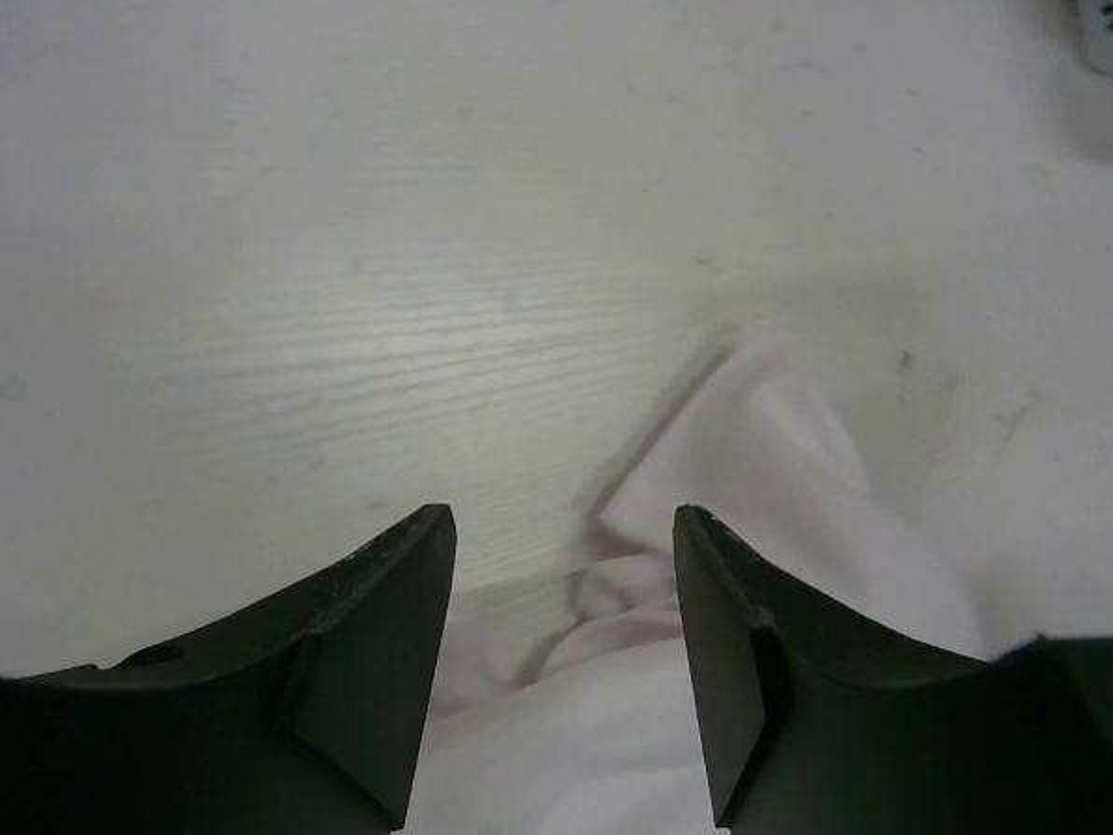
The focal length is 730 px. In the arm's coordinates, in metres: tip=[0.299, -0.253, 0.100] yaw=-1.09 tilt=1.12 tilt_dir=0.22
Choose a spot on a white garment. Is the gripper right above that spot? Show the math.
White garment: at (563, 768)
Where the gripper would land: (437, 538)
Error right in the picture ≈ 0.038 m
Error up in the picture ≈ -0.070 m
Picture right, in the arm's axes = (cos(yaw), sin(yaw)) = (cos(-1.09), sin(-1.09)) = (0.462, -0.887)
Picture up, in the arm's axes = (-sin(yaw), cos(yaw)) = (0.887, 0.462)
Move = error right · picture right + error up · picture up = 0.038 · (0.462, -0.887) + (-0.070) · (0.887, 0.462) = (-0.045, -0.066) m
New position = tip + move = (0.299, -0.253) + (-0.045, -0.066) = (0.254, -0.319) m
Length of the move = √((-0.045)² + (-0.066)²) = 0.080 m
Lined up (within 0.02 m)? 0.080 ≥ 0.02, so no
